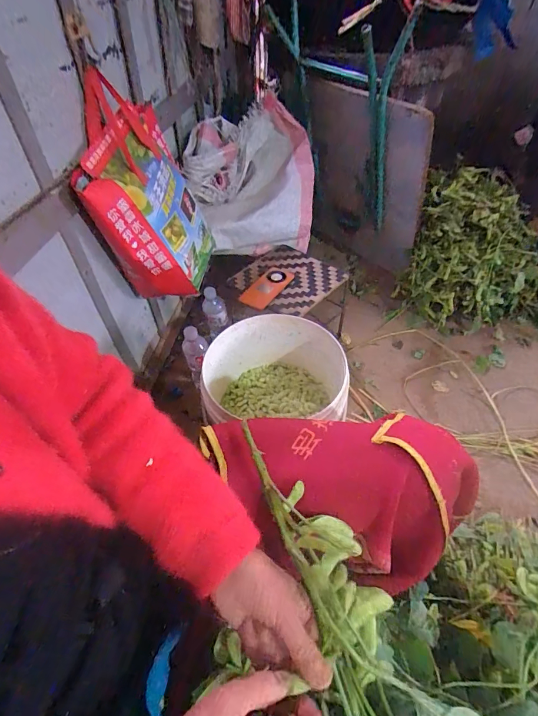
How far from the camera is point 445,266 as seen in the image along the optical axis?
107.5 centimetres

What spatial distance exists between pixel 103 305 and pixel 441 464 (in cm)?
68.3

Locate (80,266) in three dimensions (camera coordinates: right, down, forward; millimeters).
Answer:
(-341, -166, 687)

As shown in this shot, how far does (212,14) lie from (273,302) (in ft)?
2.062

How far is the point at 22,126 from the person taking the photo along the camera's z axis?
526mm

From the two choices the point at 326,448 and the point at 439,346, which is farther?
the point at 439,346

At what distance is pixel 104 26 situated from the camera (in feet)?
2.116

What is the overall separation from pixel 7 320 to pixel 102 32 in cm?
66.6

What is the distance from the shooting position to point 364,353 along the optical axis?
3.591ft

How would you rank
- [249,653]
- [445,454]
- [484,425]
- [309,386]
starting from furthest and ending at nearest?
[484,425] → [309,386] → [445,454] → [249,653]

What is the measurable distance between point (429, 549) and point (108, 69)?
0.850 m

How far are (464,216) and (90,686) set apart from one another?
46.48 inches

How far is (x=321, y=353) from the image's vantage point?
79.0 centimetres

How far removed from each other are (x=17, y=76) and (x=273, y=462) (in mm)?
594

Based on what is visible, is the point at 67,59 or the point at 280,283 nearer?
the point at 67,59

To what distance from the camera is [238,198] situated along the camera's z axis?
3.399 ft

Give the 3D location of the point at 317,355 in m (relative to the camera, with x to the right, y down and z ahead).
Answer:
(0.105, -0.005, 0.800)

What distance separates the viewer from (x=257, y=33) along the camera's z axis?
4.276 ft

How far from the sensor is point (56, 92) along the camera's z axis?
1.857 ft

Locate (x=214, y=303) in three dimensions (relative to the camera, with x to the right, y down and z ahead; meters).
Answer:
(-0.146, -0.146, 1.017)

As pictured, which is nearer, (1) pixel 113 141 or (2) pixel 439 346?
(1) pixel 113 141

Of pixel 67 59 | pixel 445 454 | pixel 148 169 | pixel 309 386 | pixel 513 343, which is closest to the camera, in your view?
pixel 445 454

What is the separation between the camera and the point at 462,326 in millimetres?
1119
